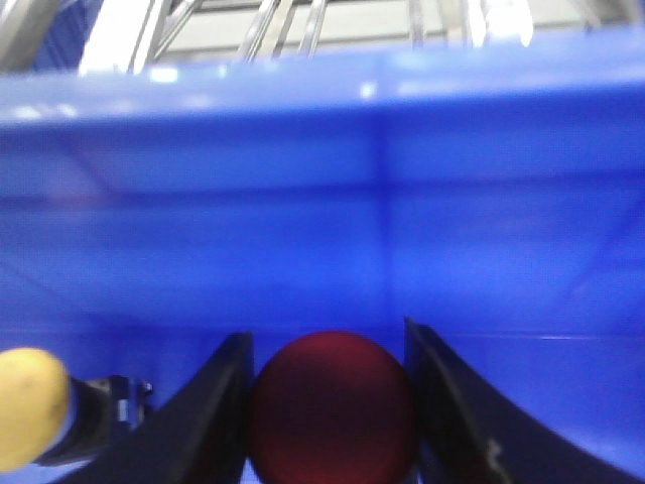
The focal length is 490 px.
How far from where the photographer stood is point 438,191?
4.29 inches

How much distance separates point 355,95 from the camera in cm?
8.7

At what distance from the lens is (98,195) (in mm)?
116

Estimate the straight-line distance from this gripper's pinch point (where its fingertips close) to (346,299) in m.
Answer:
0.06

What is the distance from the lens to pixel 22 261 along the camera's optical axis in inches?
6.08

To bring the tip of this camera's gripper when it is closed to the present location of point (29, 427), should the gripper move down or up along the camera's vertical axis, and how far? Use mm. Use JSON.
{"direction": "down", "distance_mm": 27}

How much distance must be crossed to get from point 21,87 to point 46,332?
0.545 ft

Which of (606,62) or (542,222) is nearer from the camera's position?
(606,62)

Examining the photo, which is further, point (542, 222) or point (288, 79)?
point (542, 222)

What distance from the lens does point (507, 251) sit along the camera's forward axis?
0.437 feet

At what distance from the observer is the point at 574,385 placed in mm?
197

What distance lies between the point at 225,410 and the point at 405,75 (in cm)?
6.7

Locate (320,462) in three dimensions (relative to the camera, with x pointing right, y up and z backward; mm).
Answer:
(-1, -42, -90)

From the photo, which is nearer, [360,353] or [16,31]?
[360,353]

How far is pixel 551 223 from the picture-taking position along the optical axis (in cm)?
11.9

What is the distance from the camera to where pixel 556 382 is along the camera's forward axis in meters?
0.20

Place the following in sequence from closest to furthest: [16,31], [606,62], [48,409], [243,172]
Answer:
[606,62], [243,172], [48,409], [16,31]

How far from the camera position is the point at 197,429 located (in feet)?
0.25

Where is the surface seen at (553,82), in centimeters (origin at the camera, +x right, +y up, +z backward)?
(3.8, 2.5, -8.3)

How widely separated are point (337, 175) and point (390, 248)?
0.04 metres

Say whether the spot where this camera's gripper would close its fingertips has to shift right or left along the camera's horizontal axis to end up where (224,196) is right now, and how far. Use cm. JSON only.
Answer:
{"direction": "left", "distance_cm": 2.4}

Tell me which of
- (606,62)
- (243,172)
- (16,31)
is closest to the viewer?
(606,62)

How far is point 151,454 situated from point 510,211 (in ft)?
0.29

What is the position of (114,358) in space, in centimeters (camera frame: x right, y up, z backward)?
(-9.6, -5.8, -22.6)

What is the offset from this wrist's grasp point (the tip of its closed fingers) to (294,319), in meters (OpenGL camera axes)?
(-0.013, -0.002, -0.076)

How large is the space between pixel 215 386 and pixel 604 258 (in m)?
0.11

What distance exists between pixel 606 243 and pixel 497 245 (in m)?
0.03
